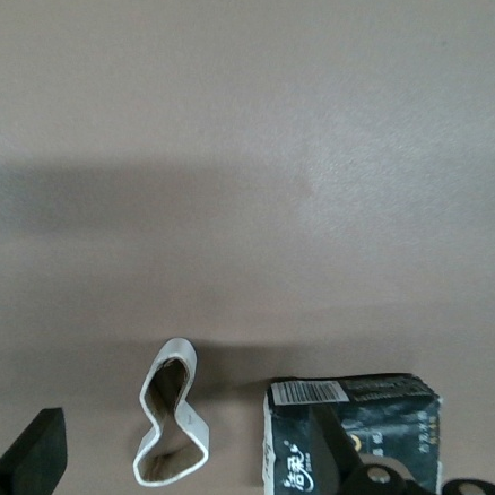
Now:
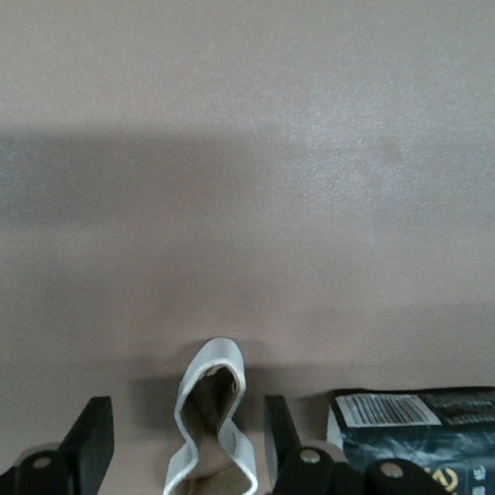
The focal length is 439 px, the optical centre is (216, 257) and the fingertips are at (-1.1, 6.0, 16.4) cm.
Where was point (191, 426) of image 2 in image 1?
[154, 407]
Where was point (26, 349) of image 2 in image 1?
[31, 338]
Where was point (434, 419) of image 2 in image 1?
[344, 397]
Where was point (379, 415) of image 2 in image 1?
[301, 395]
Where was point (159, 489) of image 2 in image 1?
[132, 459]
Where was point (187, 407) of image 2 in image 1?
[150, 392]
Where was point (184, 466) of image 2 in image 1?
[150, 441]
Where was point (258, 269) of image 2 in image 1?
[207, 280]
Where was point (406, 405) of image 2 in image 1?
[325, 387]
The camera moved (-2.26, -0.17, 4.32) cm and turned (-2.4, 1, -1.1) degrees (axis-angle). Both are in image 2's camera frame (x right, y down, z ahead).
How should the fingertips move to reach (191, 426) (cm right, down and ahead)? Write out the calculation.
Match in image 1: (154, 407)
Lens distortion: small
With the camera's turn undone = (154, 407) rotated by (2.4, -1, 1.1) degrees = (144, 386)
Parallax in x = 144 − 191 = -47 px
Pixels from centre = 144 − 216 = -72 px
Depth = (focal length × move right − pixels from centre × move ahead) ÷ parallax = (439 × (-2.26) − (-72) × 4.32) ÷ (-47) = (-992.14 − (-311.04)) ÷ (-47) = -681.1 ÷ (-47) = 14.5 cm
Right of the camera = (x − centre x) × depth ÷ focal length = (191 − 216) × 14.5 ÷ 439 = -0.8 cm
Down from the camera = (y − centre y) × depth ÷ focal length = (426 − 257) × 14.5 ÷ 439 = 5.6 cm
From the fingertips = (right, down, depth) − fingertips = (-0.8, 5.6, 14.5) − (-1.1, 6.0, 16.4) = (0.3, -0.4, -1.9) cm
Would closing now pinch that exact spot? yes
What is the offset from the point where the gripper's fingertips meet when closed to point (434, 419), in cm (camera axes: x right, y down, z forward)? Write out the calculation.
Match in image 1: (344, 397)
Lens distortion: small
With the camera's turn undone = (344, 397) rotated by (2.4, -1, 1.1) degrees = (332, 379)
Parallax in x = 332 − 434 = -102 px
Pixels from centre = 332 − 216 = 116 px
Depth = (focal length × move right − pixels from centre × move ahead) ÷ parallax = (439 × (-2.26) − 116 × 4.32) ÷ (-102) = (-992.14 − 501.12) ÷ (-102) = -1493.26 ÷ (-102) = 14.6 cm
Right of the camera = (x − centre x) × depth ÷ focal length = (434 − 216) × 14.6 ÷ 439 = 7.3 cm
Down from the camera = (y − centre y) × depth ÷ focal length = (419 − 257) × 14.6 ÷ 439 = 5.4 cm
From the fingertips = (right, down, depth) − fingertips = (7.3, 5.4, 14.6) − (-1.1, 6.0, 16.4) = (8.4, -0.6, -1.8) cm
Would closing now pinch that exact spot? no
